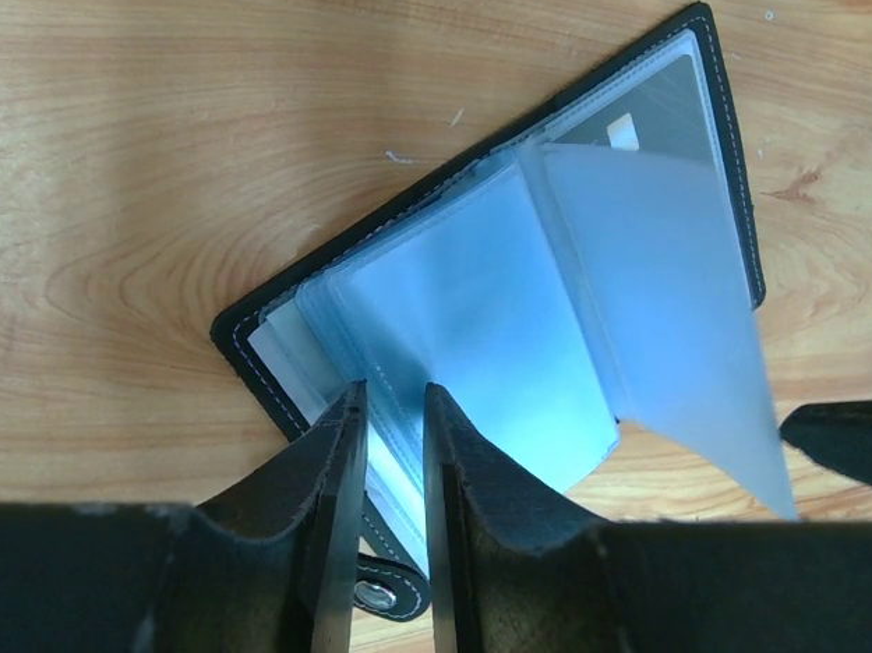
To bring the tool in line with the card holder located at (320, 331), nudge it left.
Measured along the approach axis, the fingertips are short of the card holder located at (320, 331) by 5 mm.
